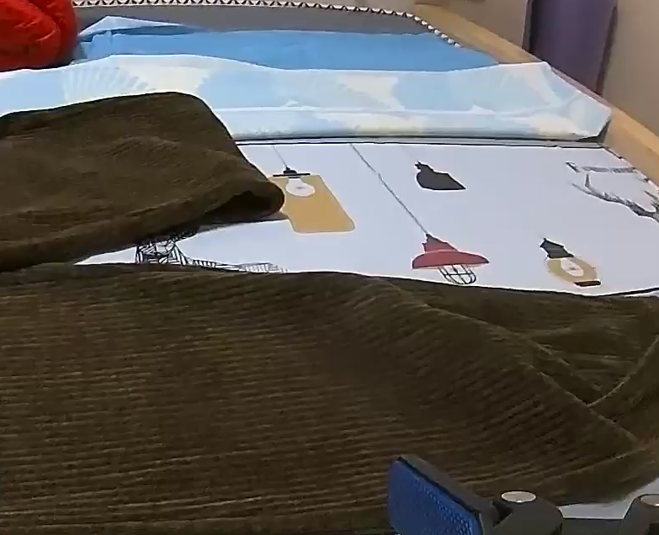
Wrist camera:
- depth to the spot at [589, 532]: 8 cm
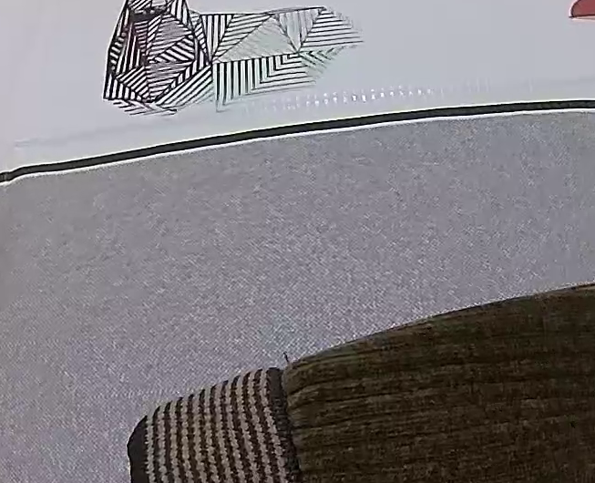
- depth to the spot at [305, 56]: 31 cm
